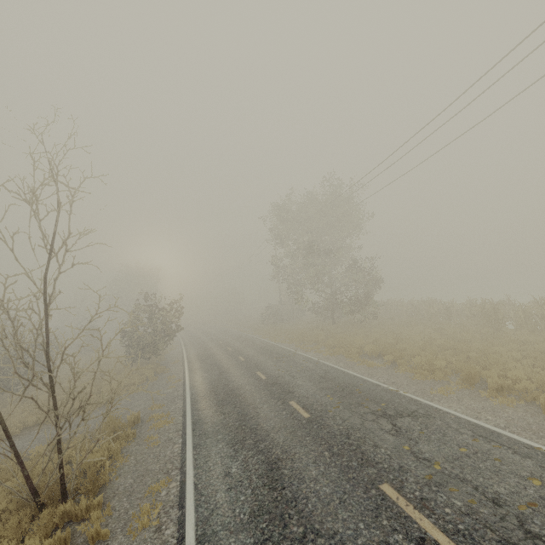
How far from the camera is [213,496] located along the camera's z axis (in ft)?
19.3

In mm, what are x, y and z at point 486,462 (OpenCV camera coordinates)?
(4347, 3863, 5531)

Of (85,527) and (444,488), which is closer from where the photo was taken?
(444,488)

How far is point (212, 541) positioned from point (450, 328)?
18257 mm

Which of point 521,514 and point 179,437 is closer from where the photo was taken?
point 521,514

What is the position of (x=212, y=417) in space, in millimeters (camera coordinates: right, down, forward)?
(-2181, 5274, 9898)

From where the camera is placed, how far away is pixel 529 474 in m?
5.08

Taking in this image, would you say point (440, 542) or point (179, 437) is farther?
point (179, 437)

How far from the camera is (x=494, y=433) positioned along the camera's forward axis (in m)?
6.52

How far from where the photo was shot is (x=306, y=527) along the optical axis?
4660 millimetres

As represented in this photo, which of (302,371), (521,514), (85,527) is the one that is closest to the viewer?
(521,514)

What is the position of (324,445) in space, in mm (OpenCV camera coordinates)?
(1330, 4402, 6922)

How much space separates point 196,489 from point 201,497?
38cm

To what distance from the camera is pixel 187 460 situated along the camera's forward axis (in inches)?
295

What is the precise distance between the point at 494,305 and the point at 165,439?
69.6ft

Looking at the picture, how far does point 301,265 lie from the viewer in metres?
23.9

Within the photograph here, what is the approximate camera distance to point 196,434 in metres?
8.87

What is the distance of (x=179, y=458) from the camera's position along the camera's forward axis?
786cm

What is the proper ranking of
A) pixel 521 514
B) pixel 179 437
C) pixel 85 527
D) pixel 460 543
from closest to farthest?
1. pixel 460 543
2. pixel 521 514
3. pixel 85 527
4. pixel 179 437

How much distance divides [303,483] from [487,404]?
20.9 feet
